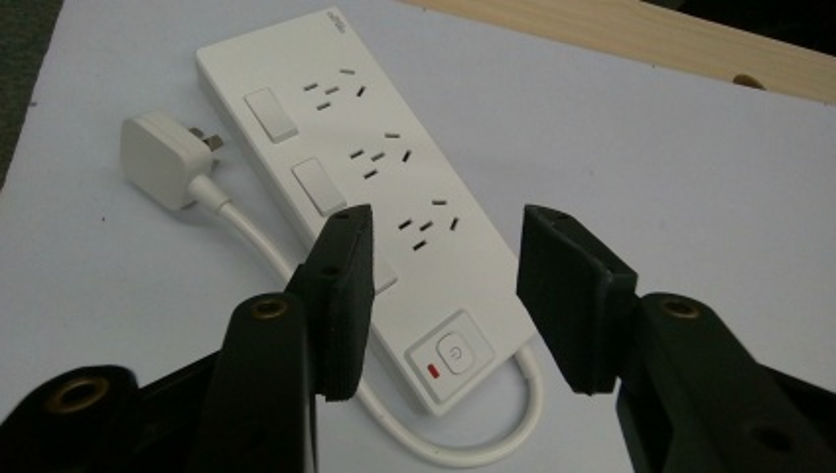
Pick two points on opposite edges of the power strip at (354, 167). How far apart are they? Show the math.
Actual size ≈ 21.2 cm
Edges: (263, 29), (489, 371)
Size in pixels = √((489 - 263)² + (371 - 29)²) = 410 px
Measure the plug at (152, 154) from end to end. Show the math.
Actual size ≈ 4.0 cm
Edges: (121, 141), (206, 178)
Size in pixels = √((206 - 121)² + (178 - 141)²) = 93 px
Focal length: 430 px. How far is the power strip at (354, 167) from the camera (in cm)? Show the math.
Distance from the camera = focal length × actual size / size in pixels = 430 × 21.2 / 410 = 22.2 cm
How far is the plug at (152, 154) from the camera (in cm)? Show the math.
Distance from the camera = focal length × actual size / size in pixels = 430 × 4.0 / 93 = 18.5 cm
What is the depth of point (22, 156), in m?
0.20
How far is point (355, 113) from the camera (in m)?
0.23
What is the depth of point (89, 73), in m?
0.22
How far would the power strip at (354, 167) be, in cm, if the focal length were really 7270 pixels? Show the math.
Distance from the camera = focal length × actual size / size in pixels = 7270 × 21.2 / 410 = 375.9 cm
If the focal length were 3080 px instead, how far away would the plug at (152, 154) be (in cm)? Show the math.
Distance from the camera = focal length × actual size / size in pixels = 3080 × 4.0 / 93 = 132.5 cm
